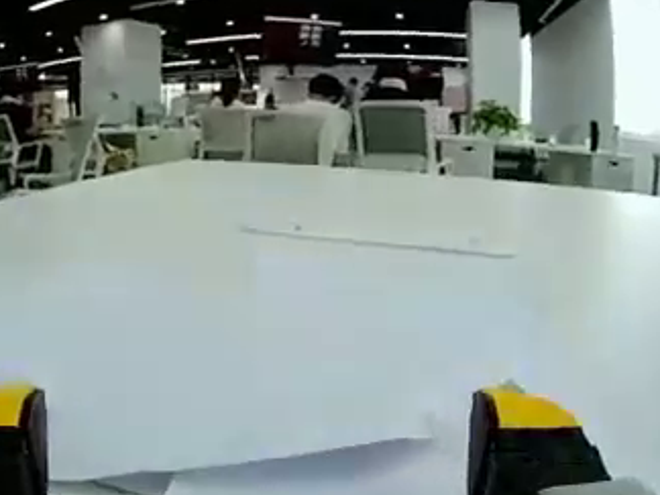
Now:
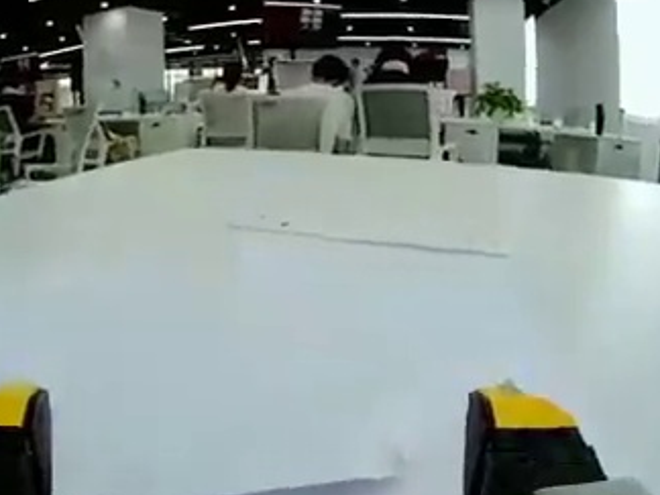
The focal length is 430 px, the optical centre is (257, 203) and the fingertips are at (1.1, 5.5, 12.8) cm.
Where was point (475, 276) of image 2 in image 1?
[478, 279]
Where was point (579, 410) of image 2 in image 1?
[579, 409]
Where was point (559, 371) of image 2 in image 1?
[561, 370]
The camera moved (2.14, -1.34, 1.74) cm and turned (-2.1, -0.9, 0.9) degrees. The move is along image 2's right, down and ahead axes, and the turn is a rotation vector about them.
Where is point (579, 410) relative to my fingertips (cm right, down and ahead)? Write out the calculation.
Same point in image 1: (579, 409)
Lens distortion: too large to triangulate
Depth by eye: about 15.6 cm
Right of the camera: about 16.7 cm
Down from the camera: about 10.7 cm
From the fingertips = (right, down, depth) - fingertips = (16.7, 10.7, 15.6) - (1.1, 5.5, 12.8) = (15.6, 5.2, 2.8) cm
Between the fingers? no
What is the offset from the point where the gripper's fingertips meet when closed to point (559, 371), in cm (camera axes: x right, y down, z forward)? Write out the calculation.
Same point in image 1: (561, 370)
Lens distortion: too large to triangulate
Depth by eye: about 19.1 cm
Right of the camera: about 17.6 cm
Down from the camera: about 9.8 cm
From the fingertips = (right, down, depth) - fingertips = (17.6, 9.8, 19.1) - (1.1, 5.5, 12.8) = (16.5, 4.3, 6.3) cm
Between the fingers? no
